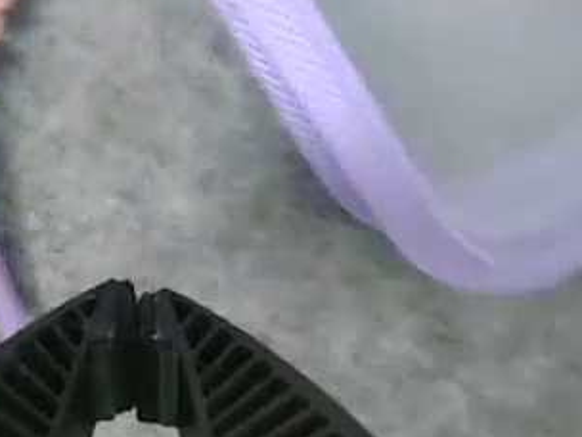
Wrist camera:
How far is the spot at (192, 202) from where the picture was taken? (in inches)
6.5 in.
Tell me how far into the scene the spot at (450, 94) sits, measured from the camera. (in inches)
6.6 in.
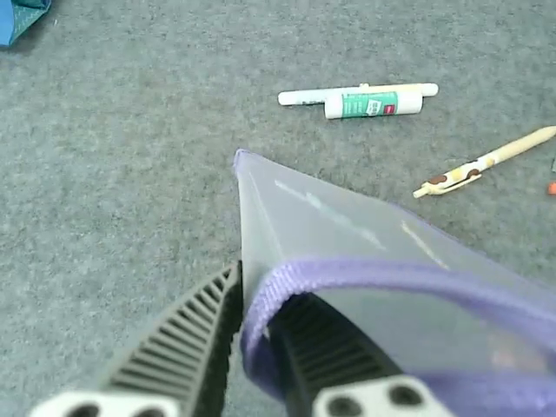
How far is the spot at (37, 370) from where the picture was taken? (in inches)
10.1 in.
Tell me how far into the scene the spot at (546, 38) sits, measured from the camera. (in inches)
15.1 in.
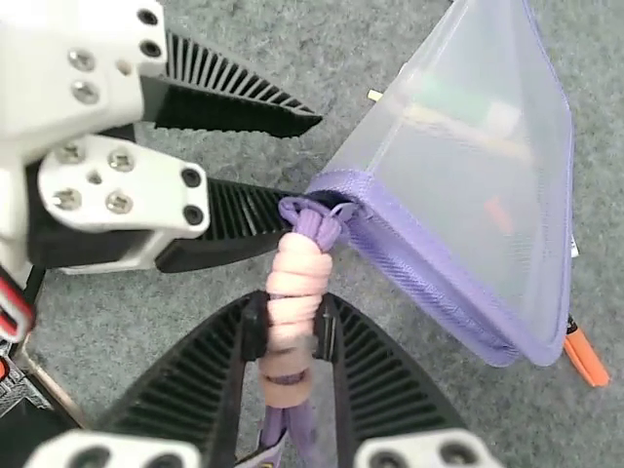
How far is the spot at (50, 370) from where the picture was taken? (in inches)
9.7 in.
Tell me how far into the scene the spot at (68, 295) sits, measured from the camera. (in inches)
10.0 in.
